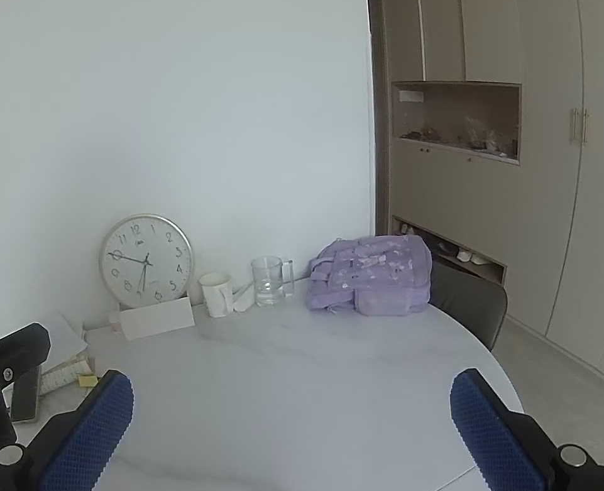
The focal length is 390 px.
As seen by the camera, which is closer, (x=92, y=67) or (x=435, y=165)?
(x=92, y=67)

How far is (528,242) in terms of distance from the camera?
1980 millimetres

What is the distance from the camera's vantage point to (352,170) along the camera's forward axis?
1.216 meters

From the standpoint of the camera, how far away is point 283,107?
1.049m

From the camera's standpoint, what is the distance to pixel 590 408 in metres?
1.406

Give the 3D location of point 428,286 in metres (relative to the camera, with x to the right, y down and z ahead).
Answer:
(0.328, 0.105, 0.966)

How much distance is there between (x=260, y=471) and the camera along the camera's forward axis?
1.839ft

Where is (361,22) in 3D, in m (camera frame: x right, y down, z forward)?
(0.191, -0.712, 1.082)

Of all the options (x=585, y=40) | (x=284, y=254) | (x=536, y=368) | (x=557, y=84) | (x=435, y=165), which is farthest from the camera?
(x=435, y=165)

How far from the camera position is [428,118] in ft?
9.080

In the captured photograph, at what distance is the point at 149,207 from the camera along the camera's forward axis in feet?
3.164

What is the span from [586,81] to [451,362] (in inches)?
64.45

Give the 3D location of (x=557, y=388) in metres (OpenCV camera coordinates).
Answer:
(1.328, 0.714, 1.589)

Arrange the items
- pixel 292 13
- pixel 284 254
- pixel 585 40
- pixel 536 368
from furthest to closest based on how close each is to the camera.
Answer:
1. pixel 536 368
2. pixel 585 40
3. pixel 284 254
4. pixel 292 13

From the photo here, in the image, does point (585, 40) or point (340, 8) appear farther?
point (585, 40)

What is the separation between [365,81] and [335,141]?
0.743 ft

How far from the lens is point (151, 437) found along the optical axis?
2.045ft

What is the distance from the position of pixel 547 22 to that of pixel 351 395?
6.699ft

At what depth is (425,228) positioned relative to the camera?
2.803 metres

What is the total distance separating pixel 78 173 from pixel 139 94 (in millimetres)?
251

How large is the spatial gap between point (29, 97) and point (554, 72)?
7.251ft

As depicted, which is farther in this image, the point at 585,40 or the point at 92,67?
the point at 585,40

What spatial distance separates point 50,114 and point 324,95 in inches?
30.10
